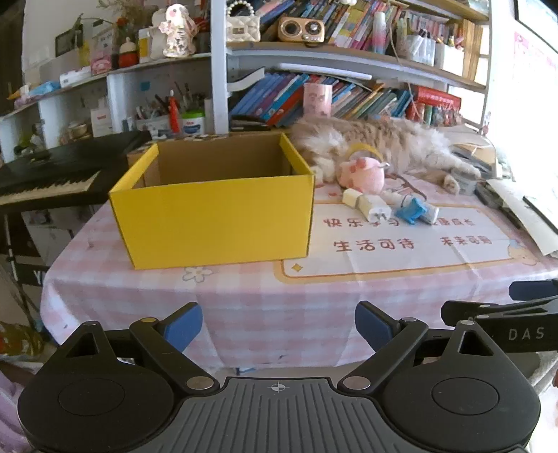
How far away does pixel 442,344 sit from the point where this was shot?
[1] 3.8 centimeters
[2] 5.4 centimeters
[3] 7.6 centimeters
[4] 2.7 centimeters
[3]
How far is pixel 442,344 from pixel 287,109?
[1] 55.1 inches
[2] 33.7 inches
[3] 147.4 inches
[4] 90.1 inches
[2]
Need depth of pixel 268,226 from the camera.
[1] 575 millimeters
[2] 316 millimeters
[2]
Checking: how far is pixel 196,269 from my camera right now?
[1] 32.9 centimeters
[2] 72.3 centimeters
[1]
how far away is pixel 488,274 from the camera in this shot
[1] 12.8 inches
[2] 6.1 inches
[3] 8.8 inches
[1]
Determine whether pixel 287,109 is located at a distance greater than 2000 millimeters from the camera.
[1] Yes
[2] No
[2]
